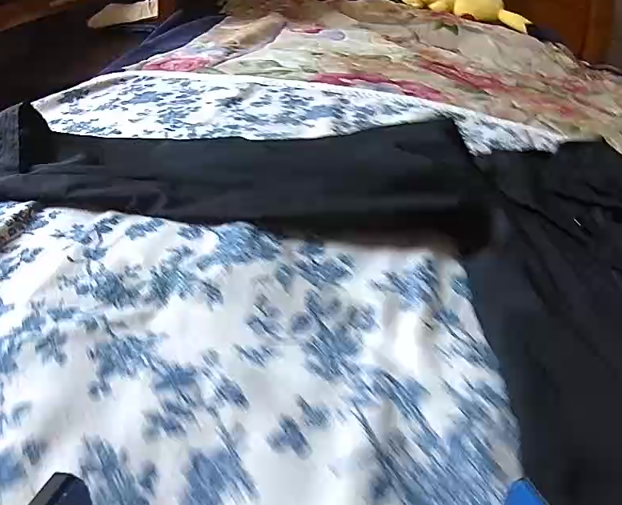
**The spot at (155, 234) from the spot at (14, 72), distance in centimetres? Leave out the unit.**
118.6

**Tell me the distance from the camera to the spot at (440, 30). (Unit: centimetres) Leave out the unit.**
135.1

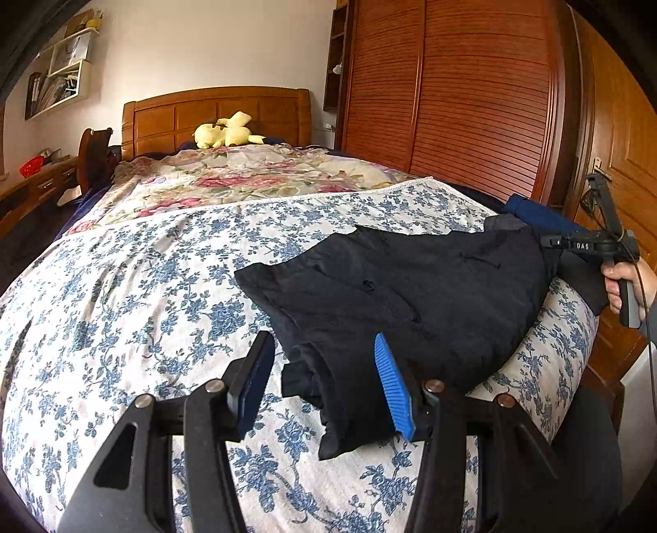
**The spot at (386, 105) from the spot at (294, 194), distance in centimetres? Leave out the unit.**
93.0

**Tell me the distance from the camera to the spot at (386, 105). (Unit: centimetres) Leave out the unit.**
116.8

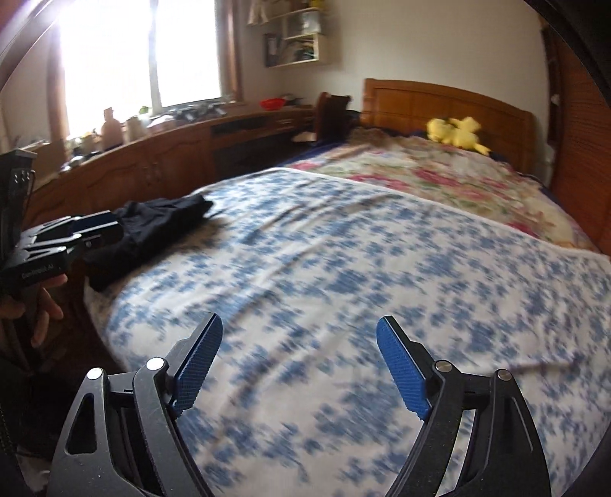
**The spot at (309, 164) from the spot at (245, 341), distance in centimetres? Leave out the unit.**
85.7

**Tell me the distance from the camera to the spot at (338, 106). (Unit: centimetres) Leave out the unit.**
127.2

